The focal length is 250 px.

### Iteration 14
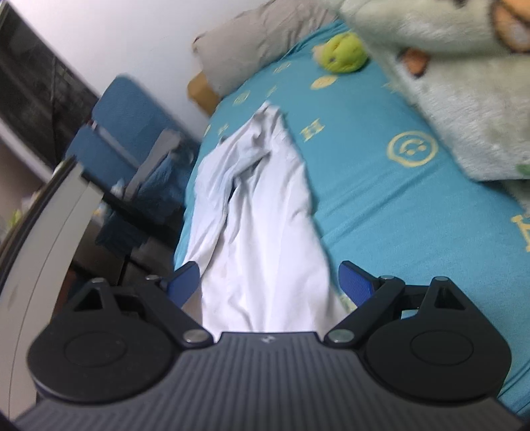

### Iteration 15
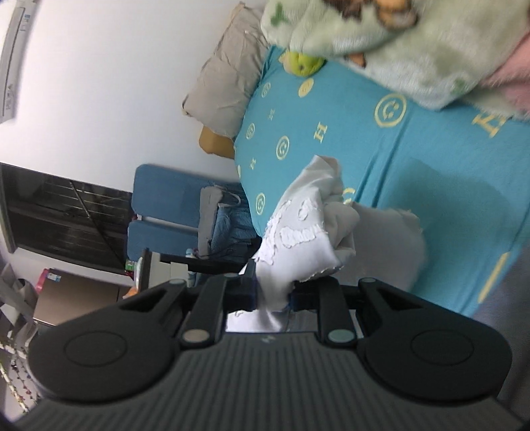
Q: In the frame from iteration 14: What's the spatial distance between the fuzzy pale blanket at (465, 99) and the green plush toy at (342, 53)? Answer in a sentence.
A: They're about 45.2 cm apart.
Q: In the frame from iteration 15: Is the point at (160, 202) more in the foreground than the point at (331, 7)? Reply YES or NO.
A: NO
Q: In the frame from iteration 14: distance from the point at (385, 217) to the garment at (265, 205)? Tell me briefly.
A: ~18.8 cm
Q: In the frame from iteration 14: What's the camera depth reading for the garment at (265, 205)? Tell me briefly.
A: Maybe 38.3 cm.
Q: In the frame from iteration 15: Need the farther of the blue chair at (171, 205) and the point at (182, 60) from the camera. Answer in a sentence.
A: The blue chair at (171, 205) is the farther one.
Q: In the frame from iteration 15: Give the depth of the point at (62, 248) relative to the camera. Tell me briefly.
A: Approximately 164.9 cm.
